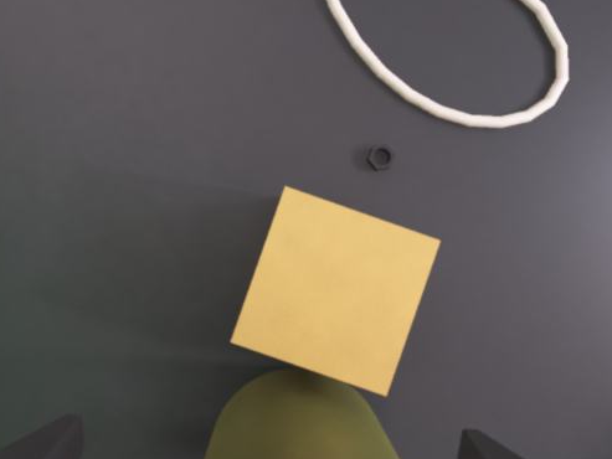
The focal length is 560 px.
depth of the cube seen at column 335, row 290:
18.0 centimeters
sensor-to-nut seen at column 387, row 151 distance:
23.1 centimeters
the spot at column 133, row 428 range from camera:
22.8 centimeters
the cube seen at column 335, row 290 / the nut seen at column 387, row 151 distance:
7.6 centimeters
